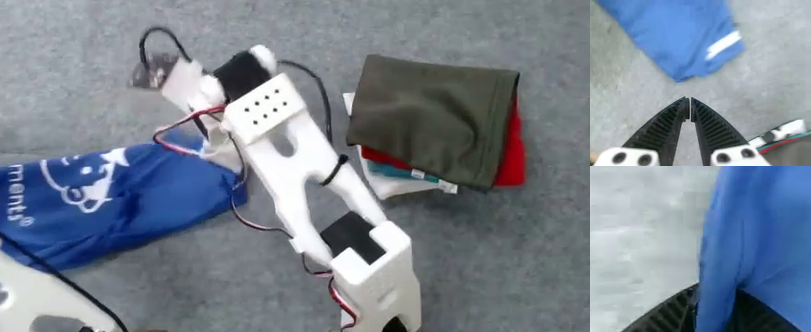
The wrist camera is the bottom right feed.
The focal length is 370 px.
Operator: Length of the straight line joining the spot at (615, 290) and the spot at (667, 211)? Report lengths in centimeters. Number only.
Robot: 3.8
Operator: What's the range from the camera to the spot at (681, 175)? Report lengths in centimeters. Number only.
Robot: 11.6
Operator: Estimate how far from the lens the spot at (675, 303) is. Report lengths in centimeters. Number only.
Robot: 11.7
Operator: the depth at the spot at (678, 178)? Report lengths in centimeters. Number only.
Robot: 11.7
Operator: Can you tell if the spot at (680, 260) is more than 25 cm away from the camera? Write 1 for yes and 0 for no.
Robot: 0
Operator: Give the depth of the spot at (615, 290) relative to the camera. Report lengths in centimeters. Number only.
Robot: 14.1
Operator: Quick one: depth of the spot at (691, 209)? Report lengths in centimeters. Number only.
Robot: 12.1
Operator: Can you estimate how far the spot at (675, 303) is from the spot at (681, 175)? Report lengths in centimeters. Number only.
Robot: 3.9
